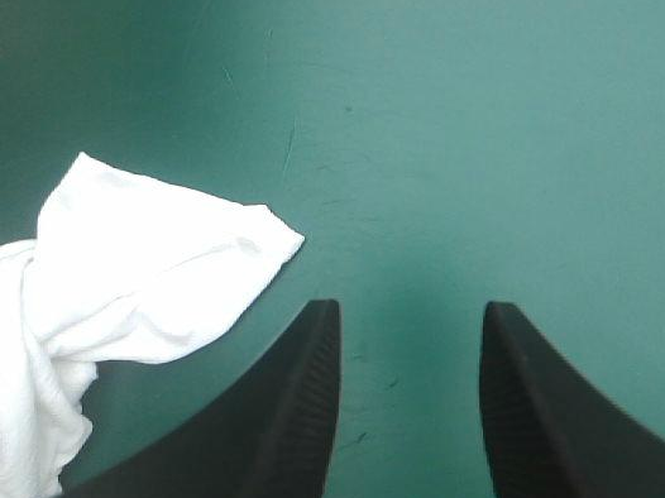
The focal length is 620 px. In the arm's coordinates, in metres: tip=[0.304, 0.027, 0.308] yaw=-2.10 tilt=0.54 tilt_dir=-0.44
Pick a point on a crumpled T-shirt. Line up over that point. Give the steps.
Crumpled T-shirt: at (140, 268)
Spot straight below the gripper: (423, 312)
Gap right in the picture ≈ -0.157 m
Gap up in the picture ≈ 0.022 m
Picture right, in the arm's axes = (cos(yaw), sin(yaw)) = (cos(-2.10), sin(-2.10)) = (-0.505, -0.863)
Picture up, in the arm's axes = (-sin(yaw), cos(yaw)) = (0.863, -0.505)
Move = gap right × picture right + gap up × picture up = -0.157 × (-0.505, -0.863) + 0.022 × (0.863, -0.505) = (0.098, 0.124) m
Goal = tip + move = (0.304, 0.027) + (0.098, 0.124) = (0.402, 0.151) m
Distance to move = √(0.098² + 0.124²) = 0.158 m
Lined up before moving (within 0.02 m)? 0.158 ≥ 0.02, so no
